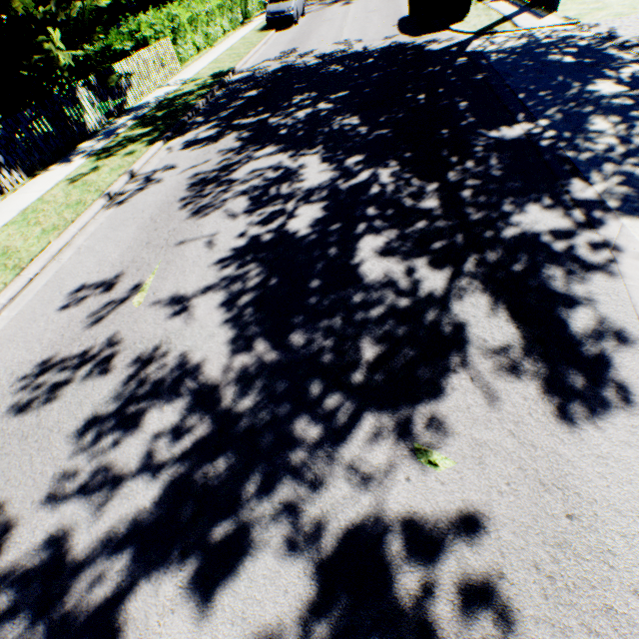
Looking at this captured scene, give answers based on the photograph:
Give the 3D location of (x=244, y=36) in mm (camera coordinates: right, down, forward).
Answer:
(-4671, -17539, 19797)

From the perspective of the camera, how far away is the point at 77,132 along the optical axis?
33.9ft

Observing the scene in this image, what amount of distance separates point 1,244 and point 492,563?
921 centimetres

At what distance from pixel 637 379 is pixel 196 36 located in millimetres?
24582

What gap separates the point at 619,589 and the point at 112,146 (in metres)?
12.9

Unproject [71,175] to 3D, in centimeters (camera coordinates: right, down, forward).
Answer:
(-650, -378, 837)

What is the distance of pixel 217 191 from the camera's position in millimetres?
6641

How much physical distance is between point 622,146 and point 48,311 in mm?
9560

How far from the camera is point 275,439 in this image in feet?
9.91

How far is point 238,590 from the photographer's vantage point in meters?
2.33

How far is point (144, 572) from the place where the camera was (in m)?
2.49

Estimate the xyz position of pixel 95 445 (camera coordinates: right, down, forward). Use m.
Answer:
(-2.29, 1.29, 3.27)

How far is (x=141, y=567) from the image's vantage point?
2.51 meters

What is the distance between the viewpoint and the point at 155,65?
1407cm

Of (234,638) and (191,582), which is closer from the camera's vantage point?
(234,638)

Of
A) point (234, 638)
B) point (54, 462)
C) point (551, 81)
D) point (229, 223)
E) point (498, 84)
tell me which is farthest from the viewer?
point (498, 84)

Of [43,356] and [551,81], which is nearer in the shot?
[43,356]

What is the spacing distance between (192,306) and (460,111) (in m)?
7.35

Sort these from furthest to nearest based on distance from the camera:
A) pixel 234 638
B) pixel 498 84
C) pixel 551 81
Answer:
1. pixel 498 84
2. pixel 551 81
3. pixel 234 638

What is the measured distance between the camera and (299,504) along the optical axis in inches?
104

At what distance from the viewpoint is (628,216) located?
13.8 ft

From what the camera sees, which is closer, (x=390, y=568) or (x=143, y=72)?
(x=390, y=568)

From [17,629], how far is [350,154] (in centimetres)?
782
